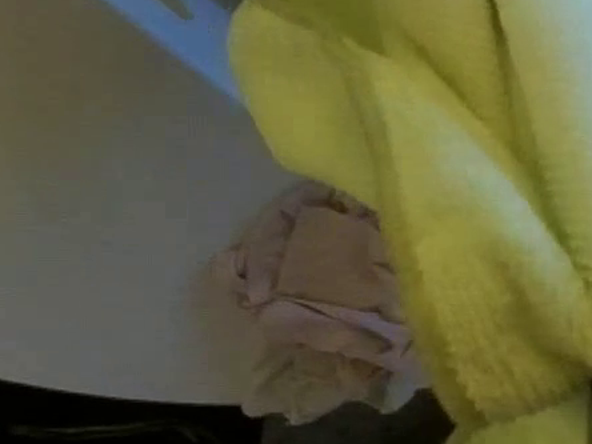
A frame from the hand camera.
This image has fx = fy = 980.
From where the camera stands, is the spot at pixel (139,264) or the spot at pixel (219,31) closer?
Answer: The spot at pixel (219,31), by the look of it.
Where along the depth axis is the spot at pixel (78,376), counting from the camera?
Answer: I'd estimate 97.5 centimetres.
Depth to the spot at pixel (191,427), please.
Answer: I'd estimate 110.1 centimetres.
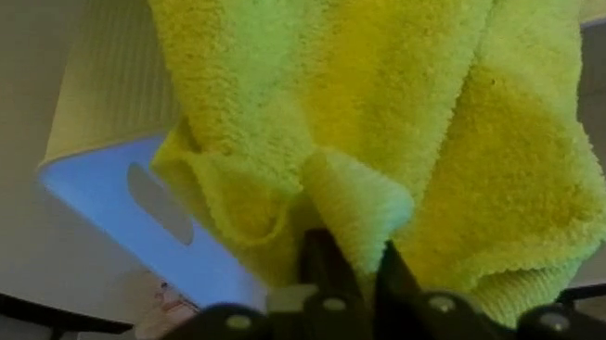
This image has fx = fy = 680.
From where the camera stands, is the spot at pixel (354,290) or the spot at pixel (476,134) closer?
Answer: The spot at pixel (354,290), by the look of it.
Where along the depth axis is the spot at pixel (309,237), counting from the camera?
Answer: I'd estimate 16.2 centimetres.
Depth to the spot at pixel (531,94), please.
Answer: I'd estimate 18.2 centimetres.
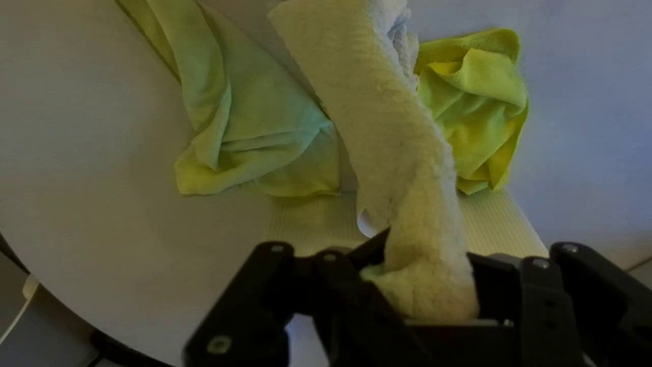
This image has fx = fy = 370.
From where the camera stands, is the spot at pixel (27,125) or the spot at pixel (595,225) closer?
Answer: The spot at pixel (27,125), by the look of it.
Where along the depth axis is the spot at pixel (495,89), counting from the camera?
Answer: I'd estimate 41.9 centimetres.
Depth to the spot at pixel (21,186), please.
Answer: I'd estimate 55.3 centimetres.
